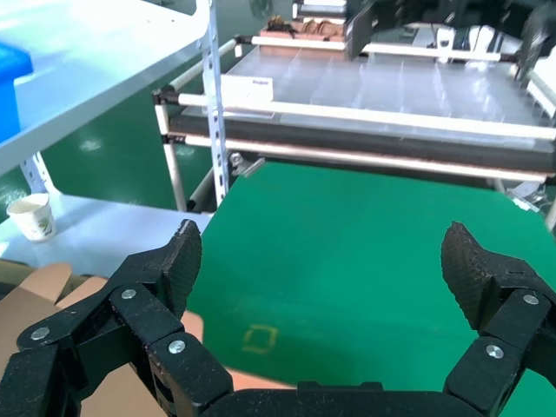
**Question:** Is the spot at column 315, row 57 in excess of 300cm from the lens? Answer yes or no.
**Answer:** no

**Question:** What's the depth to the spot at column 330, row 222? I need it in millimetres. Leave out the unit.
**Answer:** 645

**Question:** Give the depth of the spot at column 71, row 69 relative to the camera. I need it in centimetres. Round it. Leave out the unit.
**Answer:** 44

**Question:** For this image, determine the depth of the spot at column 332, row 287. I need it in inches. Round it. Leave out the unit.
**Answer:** 21

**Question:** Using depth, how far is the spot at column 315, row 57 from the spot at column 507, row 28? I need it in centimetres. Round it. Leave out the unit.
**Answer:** 122

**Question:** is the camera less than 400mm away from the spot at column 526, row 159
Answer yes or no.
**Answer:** no

